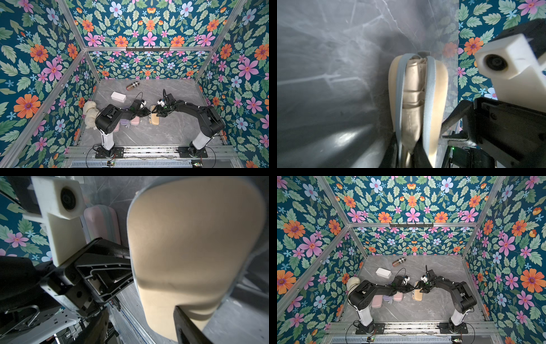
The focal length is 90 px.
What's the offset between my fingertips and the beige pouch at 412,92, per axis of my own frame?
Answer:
right by 4 mm, up by 49 mm, forward by 2 mm
